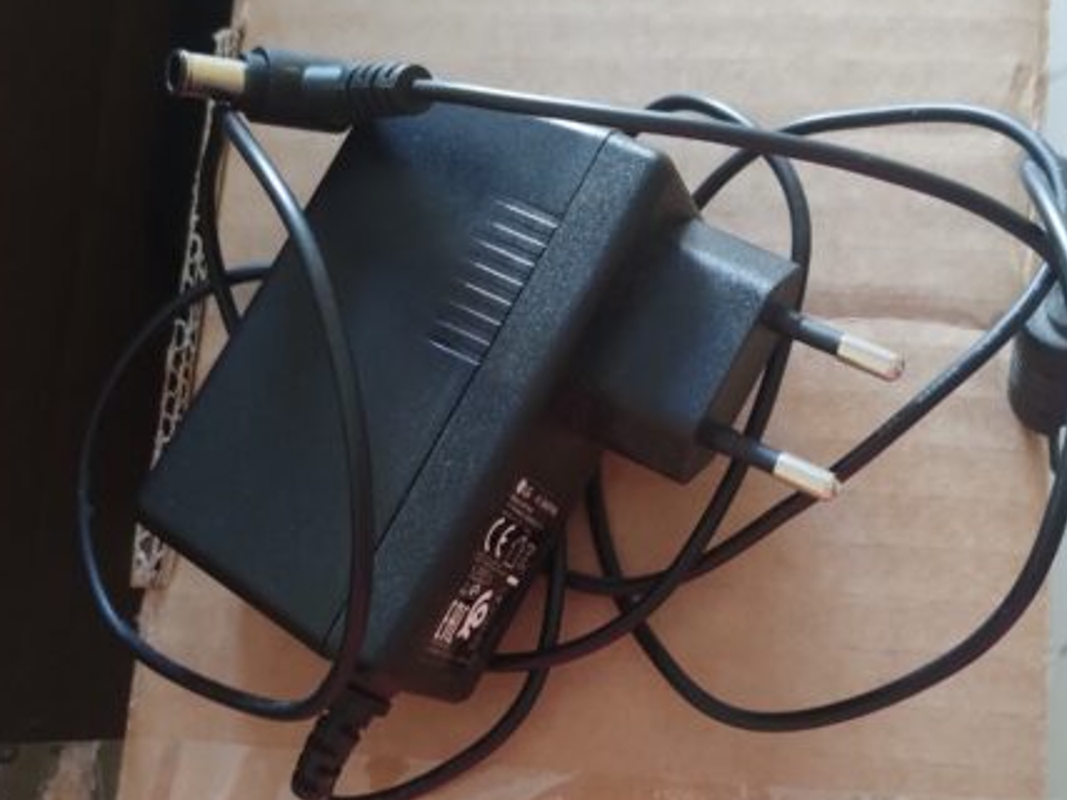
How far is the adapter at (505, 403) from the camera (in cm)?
15.1
